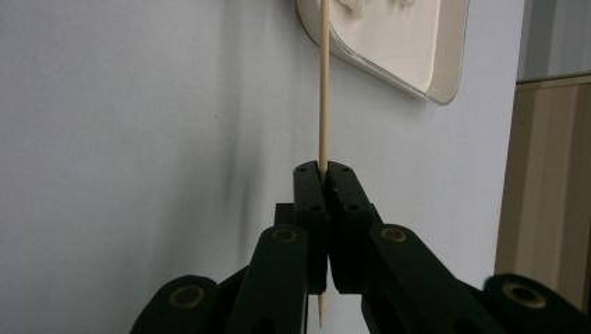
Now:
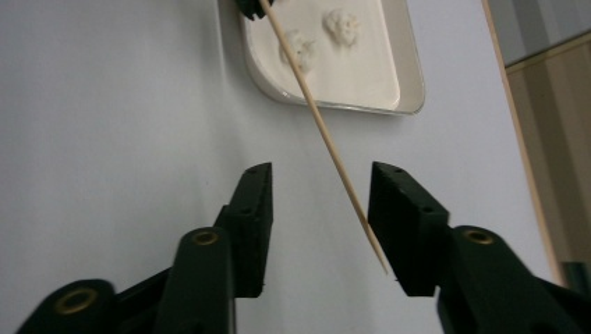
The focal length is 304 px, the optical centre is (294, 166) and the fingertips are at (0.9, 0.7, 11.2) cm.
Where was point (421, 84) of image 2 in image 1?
[458, 75]
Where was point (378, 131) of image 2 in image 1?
[401, 112]
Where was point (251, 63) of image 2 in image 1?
out of view
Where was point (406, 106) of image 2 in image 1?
[437, 94]
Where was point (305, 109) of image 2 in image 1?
[342, 63]
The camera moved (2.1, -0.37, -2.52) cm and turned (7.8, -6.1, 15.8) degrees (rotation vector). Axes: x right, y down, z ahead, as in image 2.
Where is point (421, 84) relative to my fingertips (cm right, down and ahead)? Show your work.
In image 1: (458, 75)
Lens distortion: small
Without the rotation = (458, 75) rotated by (-7.8, 6.1, -15.8) degrees = (467, 68)
Shift in x = 467 - 421 = 46 px
Pixels from centre = 467 - 294 = 173 px
Depth = (focal length * move right - pixels from centre * move ahead) / shift = (304 * 2.1 - 173 * (-2.52)) / 46 = (638.4 - (-435.96)) / 46 = 1074.36 / 46 = 23.4 cm
Right of the camera = (x - centre x) * depth / focal length = (421 - 294) * 23.4 / 304 = 9.8 cm
Down from the camera = (y - centre y) * depth / focal length = (84 - 166) * 23.4 / 304 = -6.3 cm
Offset = (right, down, depth) - fingertips = (9.8, -6.3, 23.4) - (0.9, 0.7, 11.2) = (8.9, -7.0, 12.2) cm
Between the fingers? no
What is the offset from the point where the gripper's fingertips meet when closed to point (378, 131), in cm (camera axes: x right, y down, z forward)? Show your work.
In image 1: (401, 112)
Lens distortion: small
Without the rotation = (401, 112) rotated by (-7.8, 6.1, -15.8) degrees = (422, 120)
Shift in x = 422 - 378 = 44 px
Pixels from centre = 422 - 294 = 128 px
Depth = (focal length * move right - pixels from centre * move ahead) / shift = (304 * 2.1 - 128 * (-2.52)) / 44 = (638.4 - (-322.56)) / 44 = 960.96 / 44 = 21.8 cm
Right of the camera = (x - centre x) * depth / focal length = (378 - 294) * 21.8 / 304 = 6.0 cm
Down from the camera = (y - centre y) * depth / focal length = (131 - 166) * 21.8 / 304 = -2.5 cm
Offset = (right, down, depth) - fingertips = (6.0, -2.5, 21.8) - (0.9, 0.7, 11.2) = (5.1, -3.2, 10.6) cm
Between the fingers? no
